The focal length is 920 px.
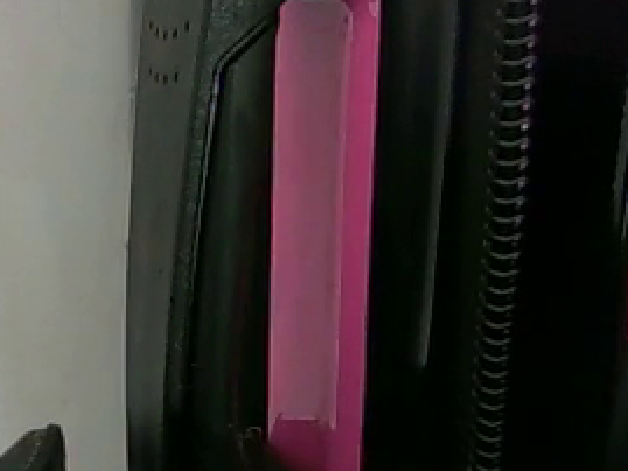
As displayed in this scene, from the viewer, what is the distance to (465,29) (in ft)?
0.327

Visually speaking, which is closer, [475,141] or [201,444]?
[475,141]

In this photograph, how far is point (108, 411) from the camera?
201 mm

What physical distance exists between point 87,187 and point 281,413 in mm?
86

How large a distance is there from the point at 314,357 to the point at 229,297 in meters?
0.014

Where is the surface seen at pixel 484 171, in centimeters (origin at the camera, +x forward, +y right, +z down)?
(10.0, 1.7, -0.6)

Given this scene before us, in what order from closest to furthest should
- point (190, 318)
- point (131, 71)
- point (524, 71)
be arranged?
point (524, 71), point (190, 318), point (131, 71)

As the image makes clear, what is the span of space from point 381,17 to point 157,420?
6.1 cm

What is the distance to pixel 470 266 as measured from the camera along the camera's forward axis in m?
0.102

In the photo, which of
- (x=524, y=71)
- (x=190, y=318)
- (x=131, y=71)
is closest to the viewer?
(x=524, y=71)

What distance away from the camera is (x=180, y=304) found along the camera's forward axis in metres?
0.121

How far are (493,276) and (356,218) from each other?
0.75 inches

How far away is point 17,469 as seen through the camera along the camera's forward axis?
0.117 m

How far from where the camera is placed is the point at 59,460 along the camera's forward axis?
14.3 centimetres

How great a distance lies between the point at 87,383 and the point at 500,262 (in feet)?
0.403

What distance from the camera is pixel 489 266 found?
0.100m

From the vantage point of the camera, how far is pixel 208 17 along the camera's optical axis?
0.114m

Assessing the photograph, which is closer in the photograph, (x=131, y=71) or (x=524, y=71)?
(x=524, y=71)

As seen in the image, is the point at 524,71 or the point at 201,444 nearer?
the point at 524,71

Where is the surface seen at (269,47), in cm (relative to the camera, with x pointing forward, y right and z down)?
(11.4, -0.6, -2.3)

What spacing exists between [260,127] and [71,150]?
8.0 cm

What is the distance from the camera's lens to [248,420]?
12.3 centimetres

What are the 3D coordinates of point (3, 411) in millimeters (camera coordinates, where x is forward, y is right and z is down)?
(187, -66, 38)
